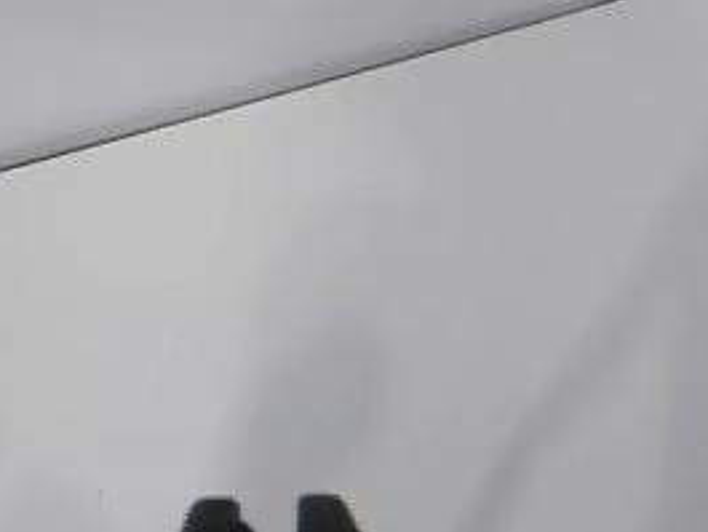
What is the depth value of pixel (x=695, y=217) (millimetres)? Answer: 341 millimetres, roughly.
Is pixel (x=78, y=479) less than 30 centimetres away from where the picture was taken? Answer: no
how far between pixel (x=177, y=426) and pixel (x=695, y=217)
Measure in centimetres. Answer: Estimated: 21.3 centimetres.
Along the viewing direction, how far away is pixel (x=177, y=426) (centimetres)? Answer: It's 47.3 centimetres away.
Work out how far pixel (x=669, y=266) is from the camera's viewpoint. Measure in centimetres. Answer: It's roughly 34.2 centimetres from the lens.
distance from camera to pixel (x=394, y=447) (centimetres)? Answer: Close to 39.7 centimetres.
